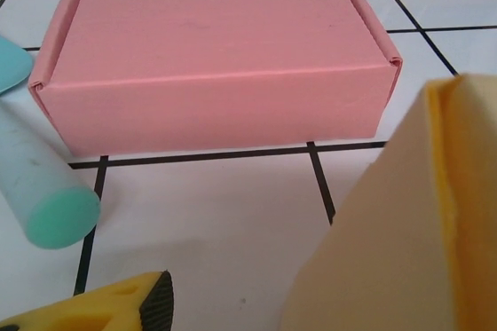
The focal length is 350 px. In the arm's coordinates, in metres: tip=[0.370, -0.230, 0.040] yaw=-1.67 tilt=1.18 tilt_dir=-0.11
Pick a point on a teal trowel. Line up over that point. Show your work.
Teal trowel: pixel (28, 177)
Where the gripper would land: (241, 326)
Offset right in the image ~ -0.074 m
Offset up in the image ~ 0.039 m
Image right, in the arm's axes = (cos(yaw), sin(yaw)) = (cos(-1.67), sin(-1.67)) = (-0.099, -0.995)
Image up, in the arm's axes = (-sin(yaw), cos(yaw)) = (0.995, -0.099)
Move = offset right * image right + offset up * image up = -0.074 * (-0.099, -0.995) + 0.039 * (0.995, -0.099) = (0.046, 0.070) m
Target = tip + move = (0.370, -0.230) + (0.046, 0.070) = (0.416, -0.160) m
Length of the move = sqrt(0.046**2 + 0.070**2) = 0.084 m
Lined up already (within 0.02 m)? 0.084 >= 0.02, so no
